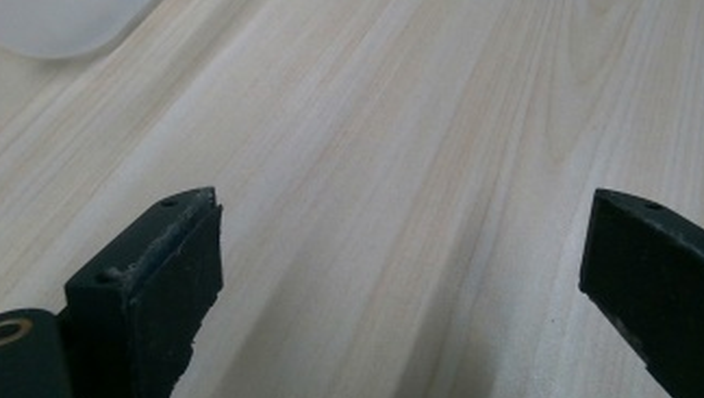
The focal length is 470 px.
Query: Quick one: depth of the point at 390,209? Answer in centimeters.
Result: About 14.3 cm.
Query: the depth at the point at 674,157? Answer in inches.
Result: About 6.3 in.
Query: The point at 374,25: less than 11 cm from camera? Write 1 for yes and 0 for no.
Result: 0
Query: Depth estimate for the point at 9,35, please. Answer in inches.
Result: About 6.1 in.
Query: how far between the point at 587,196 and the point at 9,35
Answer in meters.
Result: About 0.196 m.
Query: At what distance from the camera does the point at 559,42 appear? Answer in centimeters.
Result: About 18.2 cm.
